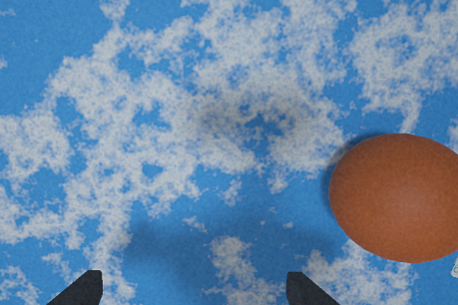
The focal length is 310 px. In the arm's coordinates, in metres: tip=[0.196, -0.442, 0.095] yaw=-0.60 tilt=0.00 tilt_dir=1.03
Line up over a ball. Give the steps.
Ball: at (405, 197)
Going straight down, the gripper lands at: (194, 209)
Offset right in the image: about 0.091 m
Offset up in the image: about 0.031 m
Image right, in the arm's axes = (cos(yaw), sin(yaw)) = (cos(-0.60), sin(-0.60)) = (0.825, -0.565)
Image up, in the arm's axes = (-sin(yaw), cos(yaw)) = (0.565, 0.825)
Move = offset right * image right + offset up * image up = 0.091 * (0.825, -0.565) + 0.031 * (0.565, 0.825) = (0.093, -0.026) m
Target = tip + move = (0.196, -0.442) + (0.093, -0.026) = (0.289, -0.468) m
Length of the move = sqrt(0.093^2 + (-0.026)^2) = 0.097 m
Already lined up (within 0.02 m)? 0.097 >= 0.02, so no
